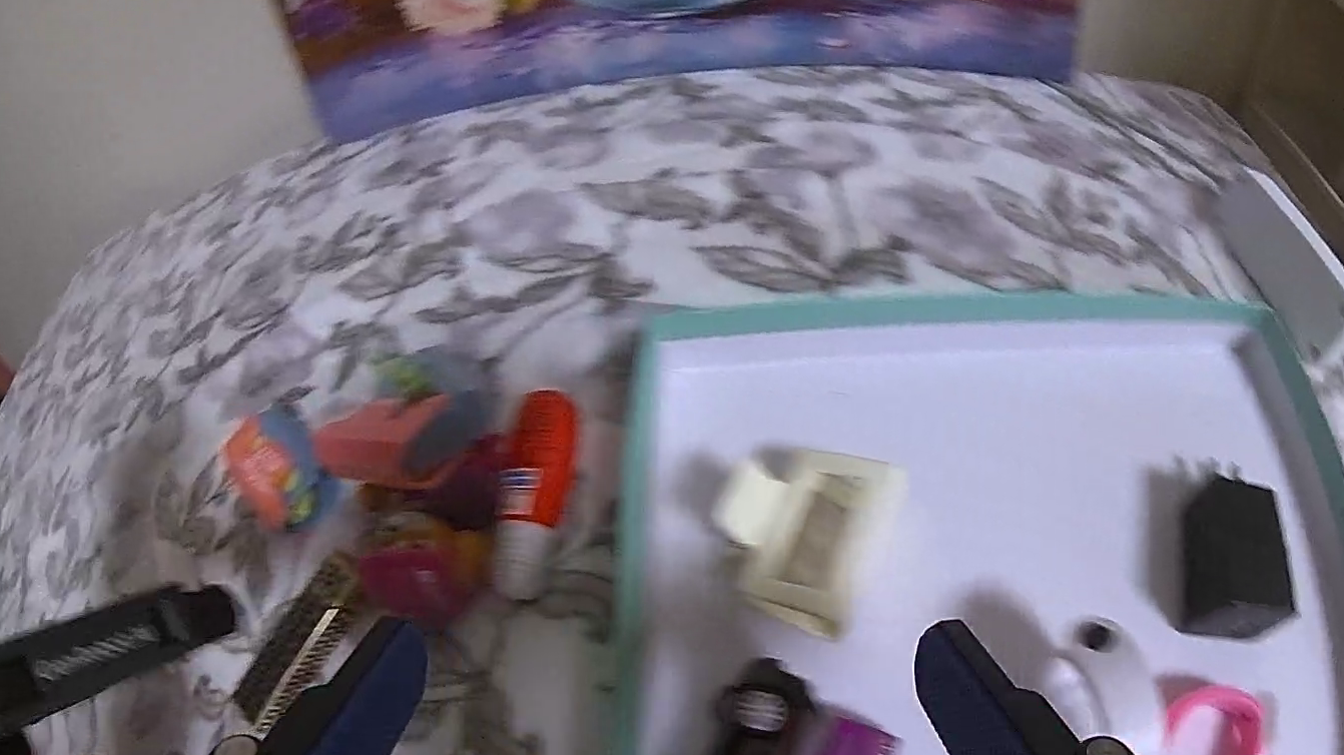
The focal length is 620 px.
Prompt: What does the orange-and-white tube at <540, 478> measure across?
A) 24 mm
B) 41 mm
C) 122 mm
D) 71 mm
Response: A) 24 mm

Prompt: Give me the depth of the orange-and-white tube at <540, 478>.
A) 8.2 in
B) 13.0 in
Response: A) 8.2 in

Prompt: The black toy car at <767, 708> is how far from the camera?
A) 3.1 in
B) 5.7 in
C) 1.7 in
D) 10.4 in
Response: B) 5.7 in

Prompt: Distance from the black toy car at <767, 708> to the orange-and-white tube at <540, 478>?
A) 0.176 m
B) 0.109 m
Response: B) 0.109 m

